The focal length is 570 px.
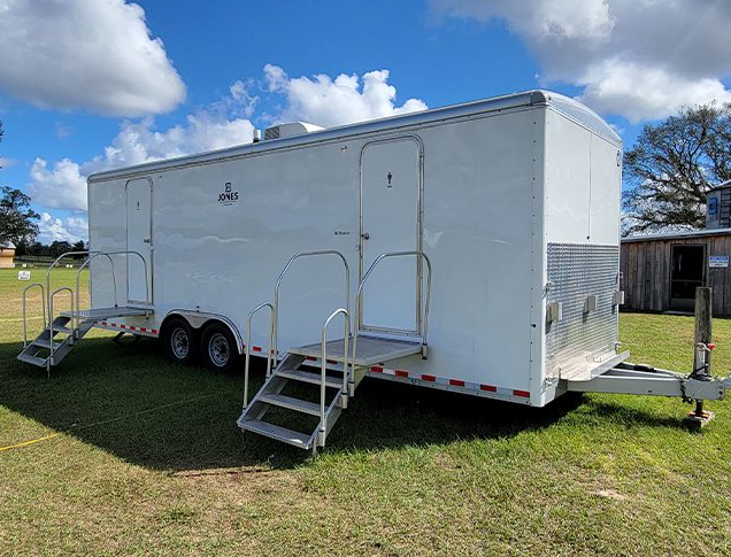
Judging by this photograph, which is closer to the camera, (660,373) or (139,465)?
(139,465)

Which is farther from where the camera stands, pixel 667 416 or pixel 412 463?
pixel 667 416

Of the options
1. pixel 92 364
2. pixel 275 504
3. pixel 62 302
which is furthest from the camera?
pixel 62 302

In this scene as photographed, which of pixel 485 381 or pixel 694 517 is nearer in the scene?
pixel 694 517

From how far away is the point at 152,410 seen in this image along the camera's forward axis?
601cm

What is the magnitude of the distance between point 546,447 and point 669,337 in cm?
736

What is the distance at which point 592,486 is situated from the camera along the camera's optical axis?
4088 millimetres

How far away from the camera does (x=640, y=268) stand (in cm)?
1664

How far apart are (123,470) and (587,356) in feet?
13.9

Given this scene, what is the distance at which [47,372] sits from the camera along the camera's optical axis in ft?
25.3

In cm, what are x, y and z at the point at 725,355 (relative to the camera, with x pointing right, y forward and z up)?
(558, 883, -119)

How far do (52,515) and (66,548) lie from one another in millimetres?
488

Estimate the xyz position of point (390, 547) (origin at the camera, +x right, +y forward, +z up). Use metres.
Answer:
(0.14, 3.35, -1.58)

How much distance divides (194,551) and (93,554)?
586 mm

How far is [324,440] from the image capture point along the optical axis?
4.45 metres

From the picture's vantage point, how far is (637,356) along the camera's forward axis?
873cm

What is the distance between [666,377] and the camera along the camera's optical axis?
17.1 feet

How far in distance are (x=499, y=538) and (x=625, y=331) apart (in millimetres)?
9419

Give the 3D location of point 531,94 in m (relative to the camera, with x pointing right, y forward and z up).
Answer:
(1.35, 4.61, 1.49)

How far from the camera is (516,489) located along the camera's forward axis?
4.02 m

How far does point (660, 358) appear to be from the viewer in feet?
28.0

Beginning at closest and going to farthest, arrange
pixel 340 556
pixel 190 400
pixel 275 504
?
pixel 340 556 → pixel 275 504 → pixel 190 400

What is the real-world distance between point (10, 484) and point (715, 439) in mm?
5714
